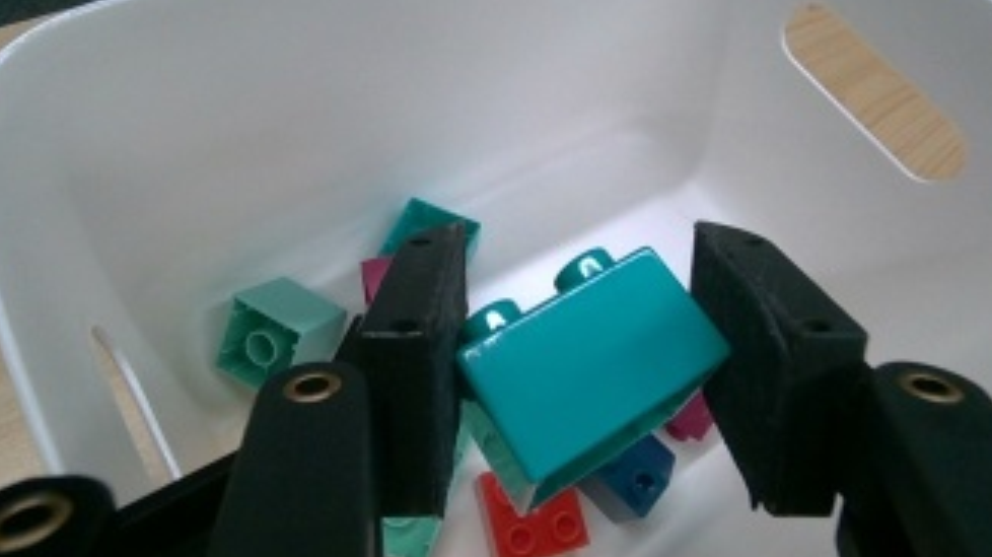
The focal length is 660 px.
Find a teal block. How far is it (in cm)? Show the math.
Pixel: (284, 333)
Edge pixels: (253, 386), (302, 288)
Size in pixels = √((302 - 253)² + (386 - 288)²) = 110 px
True size ≈ 3.9 cm
Depth = focal length × true size / size in pixels = 660 × 3.9 / 110 = 23.4 cm
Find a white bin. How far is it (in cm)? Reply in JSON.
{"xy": [497, 53], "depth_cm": 24.0}
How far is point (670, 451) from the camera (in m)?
0.242
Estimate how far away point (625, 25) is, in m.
0.270
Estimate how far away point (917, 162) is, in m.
0.365
